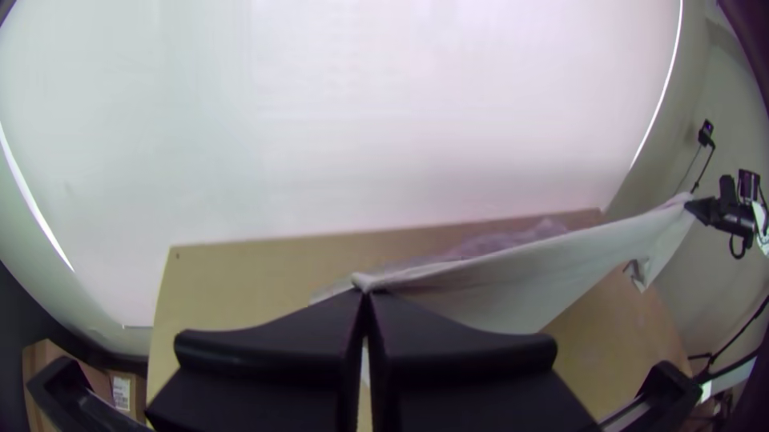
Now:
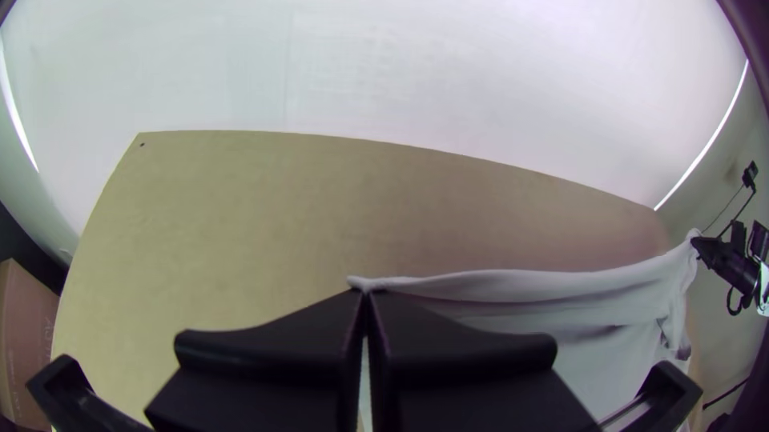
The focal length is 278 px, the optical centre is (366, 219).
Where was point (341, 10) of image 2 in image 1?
[294, 163]
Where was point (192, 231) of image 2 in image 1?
[236, 310]
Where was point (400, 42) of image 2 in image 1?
[334, 173]
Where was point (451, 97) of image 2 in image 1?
[377, 195]
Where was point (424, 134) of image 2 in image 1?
[365, 221]
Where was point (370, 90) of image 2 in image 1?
[323, 204]
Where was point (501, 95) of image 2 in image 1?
[413, 184]
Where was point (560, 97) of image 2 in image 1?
[462, 168]
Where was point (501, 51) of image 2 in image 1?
[404, 157]
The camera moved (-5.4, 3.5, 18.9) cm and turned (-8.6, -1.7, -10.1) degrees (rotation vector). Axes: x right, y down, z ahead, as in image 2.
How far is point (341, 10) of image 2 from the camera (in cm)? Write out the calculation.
Same point in image 1: (294, 163)
Lens distortion: too large to triangulate
Estimated depth ≈ 20.9 cm
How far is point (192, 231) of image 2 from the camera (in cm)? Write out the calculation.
Same point in image 1: (236, 310)
Lens distortion: too large to triangulate
Estimated depth ≈ 20.8 cm
